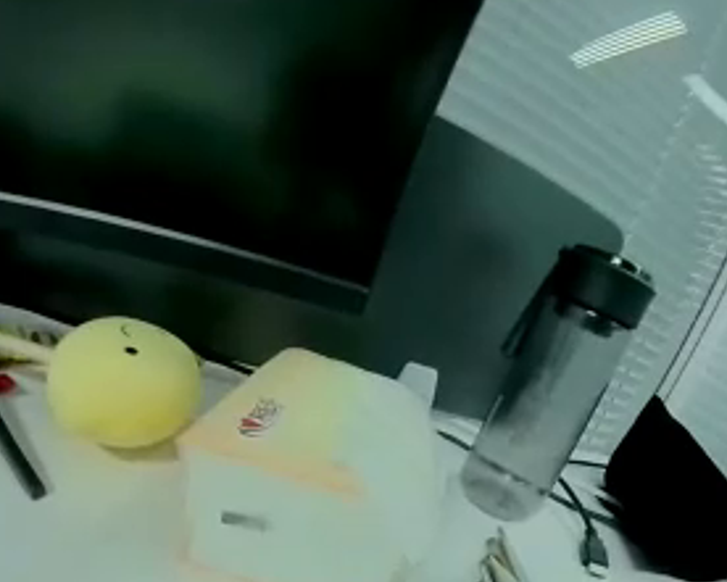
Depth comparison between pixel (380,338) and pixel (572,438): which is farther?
Pixel (380,338).

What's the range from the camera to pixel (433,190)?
Approx. 31.9 cm.

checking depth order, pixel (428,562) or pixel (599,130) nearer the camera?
Pixel (428,562).

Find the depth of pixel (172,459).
Approx. 21.6 cm.

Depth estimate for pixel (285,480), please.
Approx. 13.4 cm.

